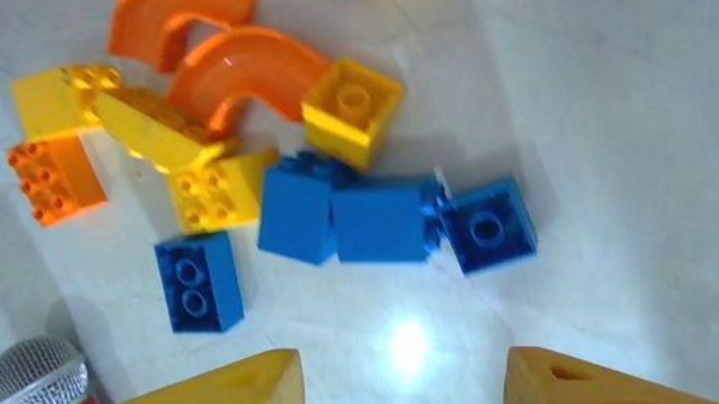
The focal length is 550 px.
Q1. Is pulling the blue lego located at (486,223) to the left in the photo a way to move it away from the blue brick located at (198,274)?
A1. No.

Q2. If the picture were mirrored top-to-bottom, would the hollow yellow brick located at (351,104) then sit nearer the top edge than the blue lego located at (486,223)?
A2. No.

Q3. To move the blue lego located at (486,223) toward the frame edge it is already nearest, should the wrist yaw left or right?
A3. Left.

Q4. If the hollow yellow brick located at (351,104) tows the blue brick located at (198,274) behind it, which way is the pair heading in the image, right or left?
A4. Right.

